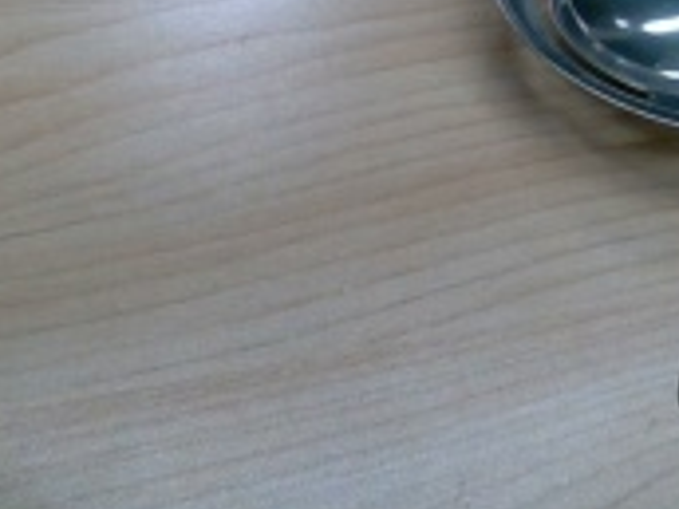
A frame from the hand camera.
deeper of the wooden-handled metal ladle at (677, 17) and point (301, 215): The wooden-handled metal ladle at (677, 17)
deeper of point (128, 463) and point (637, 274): Point (637, 274)
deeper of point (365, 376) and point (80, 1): Point (80, 1)
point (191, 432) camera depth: 12.2 cm
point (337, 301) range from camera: 14.1 cm
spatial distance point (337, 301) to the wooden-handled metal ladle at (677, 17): 10.0 cm
